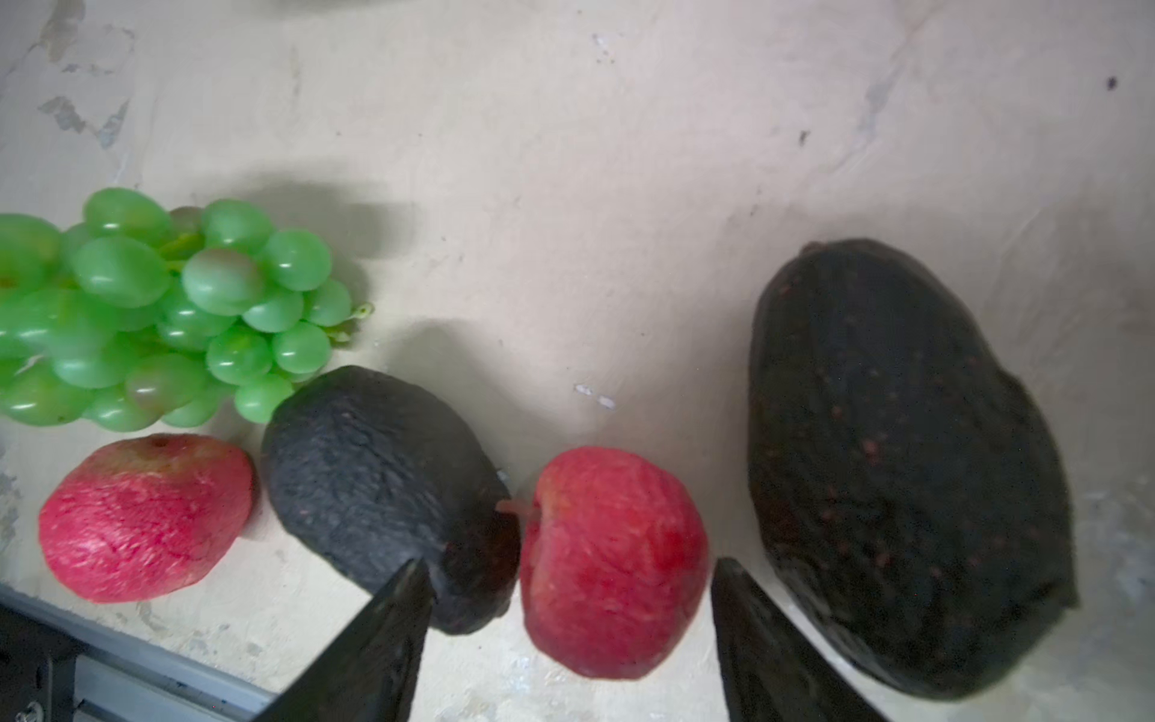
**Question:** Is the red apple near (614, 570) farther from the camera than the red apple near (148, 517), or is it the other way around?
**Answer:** In terms of distance to the camera, between the red apple near (614, 570) and the red apple near (148, 517) the larger belongs to the red apple near (148, 517).

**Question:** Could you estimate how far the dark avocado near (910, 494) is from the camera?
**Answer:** The z-distance from the camera to the dark avocado near (910, 494) is 7.1 cm.

